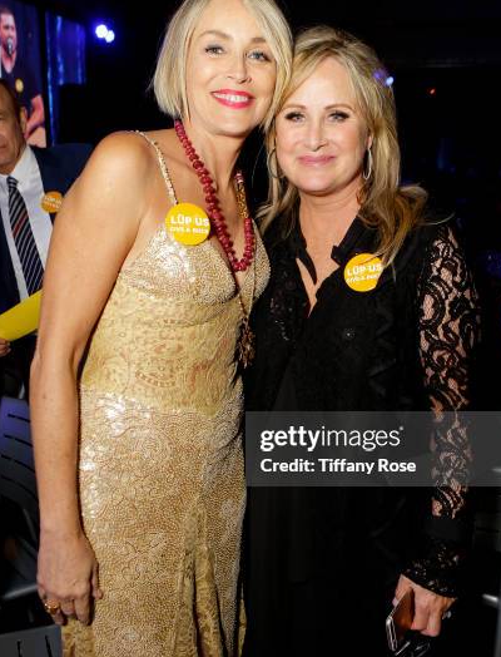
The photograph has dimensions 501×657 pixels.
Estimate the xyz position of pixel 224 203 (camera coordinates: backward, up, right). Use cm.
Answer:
(-154, 34, -7)

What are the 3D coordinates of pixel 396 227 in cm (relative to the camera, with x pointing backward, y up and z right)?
(-147, 26, 38)

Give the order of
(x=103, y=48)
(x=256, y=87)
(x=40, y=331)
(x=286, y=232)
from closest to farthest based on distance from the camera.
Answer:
1. (x=40, y=331)
2. (x=256, y=87)
3. (x=286, y=232)
4. (x=103, y=48)

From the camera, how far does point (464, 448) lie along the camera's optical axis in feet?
4.71

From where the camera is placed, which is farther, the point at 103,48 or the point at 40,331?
the point at 103,48

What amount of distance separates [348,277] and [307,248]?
0.76 feet

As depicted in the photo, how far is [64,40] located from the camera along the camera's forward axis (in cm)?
654

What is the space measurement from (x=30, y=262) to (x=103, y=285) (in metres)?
2.07

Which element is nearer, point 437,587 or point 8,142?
point 437,587

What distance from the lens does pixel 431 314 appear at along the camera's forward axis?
1.39 meters

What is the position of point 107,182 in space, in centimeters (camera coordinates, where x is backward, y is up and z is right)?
(-115, 29, -29)

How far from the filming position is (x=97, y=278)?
3.90ft

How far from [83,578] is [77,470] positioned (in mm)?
241

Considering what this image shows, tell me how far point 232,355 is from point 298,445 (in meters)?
0.33

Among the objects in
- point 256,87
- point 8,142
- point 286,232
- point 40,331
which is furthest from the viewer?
point 8,142

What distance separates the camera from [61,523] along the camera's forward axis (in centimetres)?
125

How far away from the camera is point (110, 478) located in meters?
1.33

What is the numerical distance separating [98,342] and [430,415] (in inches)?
33.9

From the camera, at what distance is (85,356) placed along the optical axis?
134cm

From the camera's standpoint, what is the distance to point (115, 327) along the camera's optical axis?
4.21 feet

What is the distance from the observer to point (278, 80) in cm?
147

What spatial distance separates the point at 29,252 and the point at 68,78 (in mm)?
4553
